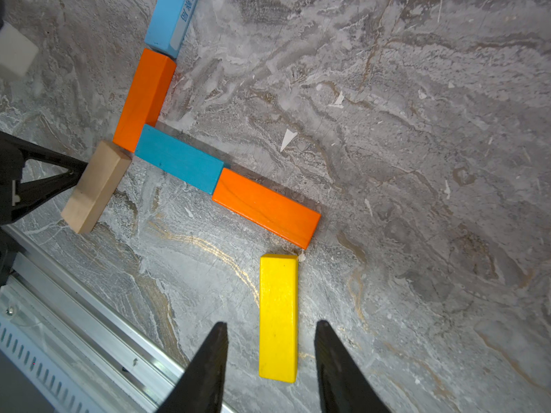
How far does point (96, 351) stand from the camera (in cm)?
24.6

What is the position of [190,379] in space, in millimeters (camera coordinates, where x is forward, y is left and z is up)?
(65, 24, -46)

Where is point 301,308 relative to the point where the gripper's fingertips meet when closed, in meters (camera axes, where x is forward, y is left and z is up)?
(0.100, -0.022, -0.030)

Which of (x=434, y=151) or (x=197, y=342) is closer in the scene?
(x=434, y=151)

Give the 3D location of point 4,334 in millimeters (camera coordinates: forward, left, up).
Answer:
(277, 327, -144)

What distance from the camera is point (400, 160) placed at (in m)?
0.177

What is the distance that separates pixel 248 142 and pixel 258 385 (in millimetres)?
200

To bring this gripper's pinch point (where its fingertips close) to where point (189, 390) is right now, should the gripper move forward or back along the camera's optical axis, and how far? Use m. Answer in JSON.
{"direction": "back", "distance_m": 0.034}

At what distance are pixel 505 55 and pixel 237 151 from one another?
8.19 inches

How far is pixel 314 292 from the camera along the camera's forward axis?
193 mm

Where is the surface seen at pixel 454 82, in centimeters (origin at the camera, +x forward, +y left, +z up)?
(16.9, -13.1, 8.5)

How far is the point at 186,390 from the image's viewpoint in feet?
0.203

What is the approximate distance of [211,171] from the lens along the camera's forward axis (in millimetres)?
198

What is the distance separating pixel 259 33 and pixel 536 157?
22.7 cm

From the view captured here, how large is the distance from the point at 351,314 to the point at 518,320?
4.32 inches

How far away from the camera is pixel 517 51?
0.524 feet

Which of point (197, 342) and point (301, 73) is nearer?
point (301, 73)

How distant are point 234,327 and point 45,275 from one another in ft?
0.764

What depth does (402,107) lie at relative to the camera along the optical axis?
0.177 m

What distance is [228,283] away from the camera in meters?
0.211

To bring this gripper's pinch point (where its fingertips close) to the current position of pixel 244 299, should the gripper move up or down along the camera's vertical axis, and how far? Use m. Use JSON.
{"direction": "down", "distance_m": 0.028}

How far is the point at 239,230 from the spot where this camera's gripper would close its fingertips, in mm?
120

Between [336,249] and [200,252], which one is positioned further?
[200,252]

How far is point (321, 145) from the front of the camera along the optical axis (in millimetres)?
191

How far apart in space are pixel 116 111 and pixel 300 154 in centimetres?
19.9
